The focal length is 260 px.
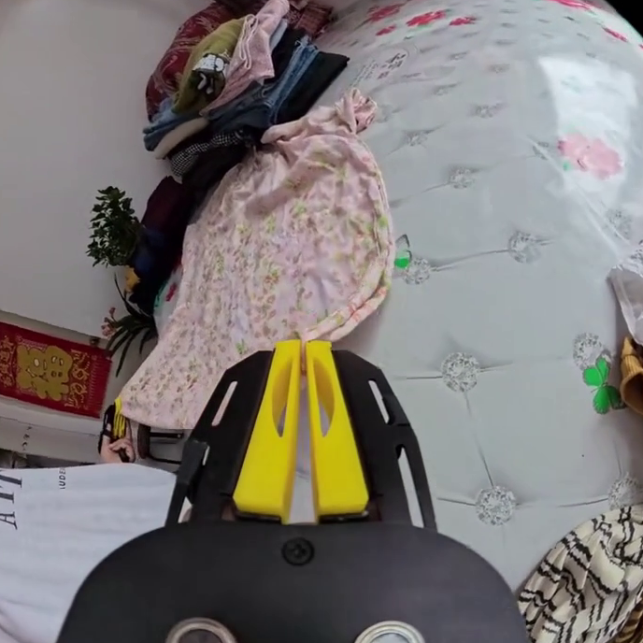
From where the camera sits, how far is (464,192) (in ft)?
1.166

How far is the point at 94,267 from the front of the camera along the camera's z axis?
5.365ft

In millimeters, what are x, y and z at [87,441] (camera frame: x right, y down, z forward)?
(-2820, 1408, 2136)

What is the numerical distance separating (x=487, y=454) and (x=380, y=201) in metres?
0.421

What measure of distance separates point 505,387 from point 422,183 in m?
0.345

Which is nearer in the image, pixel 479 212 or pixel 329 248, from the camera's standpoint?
pixel 479 212

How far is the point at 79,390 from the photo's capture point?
6.699ft

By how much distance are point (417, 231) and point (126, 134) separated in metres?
2.346

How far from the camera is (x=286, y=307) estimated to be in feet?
1.686

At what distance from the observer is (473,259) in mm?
321

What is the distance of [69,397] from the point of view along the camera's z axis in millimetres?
1966

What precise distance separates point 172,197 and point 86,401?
2.575m

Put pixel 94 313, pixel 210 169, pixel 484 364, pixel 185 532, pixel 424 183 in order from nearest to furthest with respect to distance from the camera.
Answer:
pixel 185 532
pixel 484 364
pixel 424 183
pixel 210 169
pixel 94 313

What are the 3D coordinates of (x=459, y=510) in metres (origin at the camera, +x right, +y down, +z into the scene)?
(0.164, 0.205, 0.227)

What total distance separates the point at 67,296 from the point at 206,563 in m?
2.604

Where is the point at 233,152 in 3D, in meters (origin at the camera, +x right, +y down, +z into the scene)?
(-0.397, -0.823, 1.084)

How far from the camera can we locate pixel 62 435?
1939 mm

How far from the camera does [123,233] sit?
137.8 centimetres

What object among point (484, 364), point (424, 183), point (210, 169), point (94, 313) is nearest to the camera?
point (484, 364)

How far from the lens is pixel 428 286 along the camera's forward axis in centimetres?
35.2

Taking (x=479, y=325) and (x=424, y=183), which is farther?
(x=424, y=183)

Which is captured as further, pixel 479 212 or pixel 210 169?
pixel 210 169

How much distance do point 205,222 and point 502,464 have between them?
132.3 centimetres
